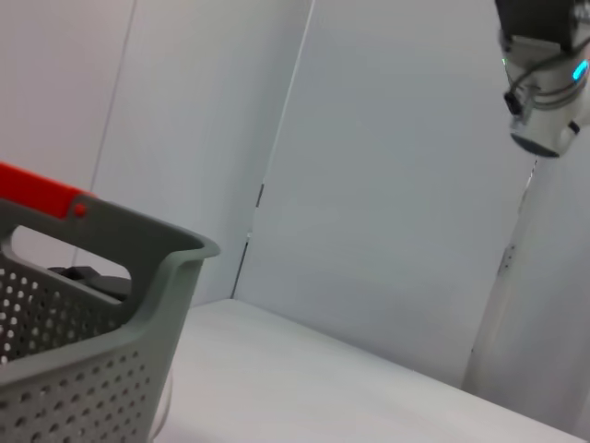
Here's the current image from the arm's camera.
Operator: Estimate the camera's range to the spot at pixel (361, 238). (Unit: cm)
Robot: Roughly 86.9 centimetres from the viewpoint.
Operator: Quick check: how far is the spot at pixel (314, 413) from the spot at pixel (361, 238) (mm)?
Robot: It's about 342 millimetres.
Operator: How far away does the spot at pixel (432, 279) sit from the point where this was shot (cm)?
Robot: Approximately 83.5 centimetres.
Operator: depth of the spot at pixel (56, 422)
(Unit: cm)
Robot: Around 23.2 centimetres.
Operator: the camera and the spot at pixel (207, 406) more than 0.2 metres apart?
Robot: yes
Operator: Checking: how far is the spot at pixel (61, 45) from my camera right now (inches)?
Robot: Its depth is about 19.5 inches.
